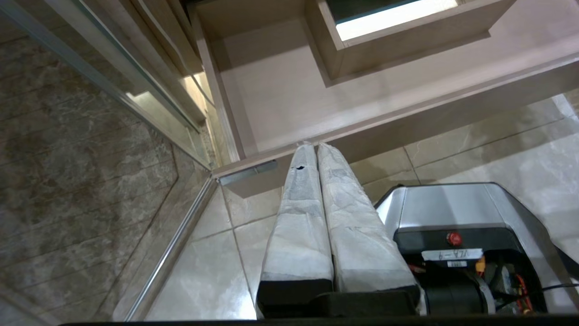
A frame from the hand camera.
depth to the drawer at (280,104) ... 69cm
pixel (87,260) vs pixel (293,68) nearer ... pixel (293,68)
estimated depth of pixel (385,35) ... 59cm
pixel (152,64) distance to camera ... 62cm
pixel (535,72) z distance from camera ... 47cm
depth of pixel (187,70) ... 76cm
